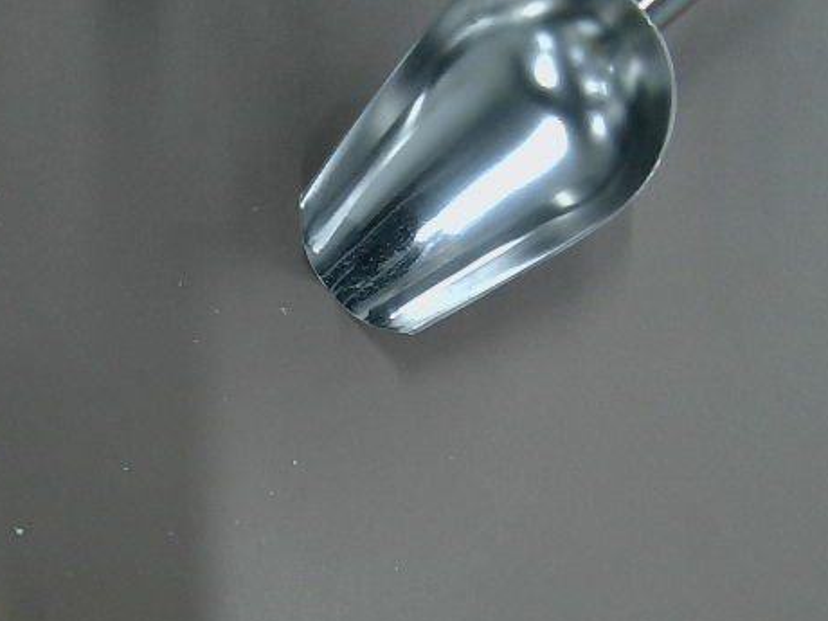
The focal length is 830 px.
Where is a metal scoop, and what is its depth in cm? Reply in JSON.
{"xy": [515, 130], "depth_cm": 31.7}
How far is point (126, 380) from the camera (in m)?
0.34
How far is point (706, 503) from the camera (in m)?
0.34
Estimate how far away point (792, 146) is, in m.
0.34
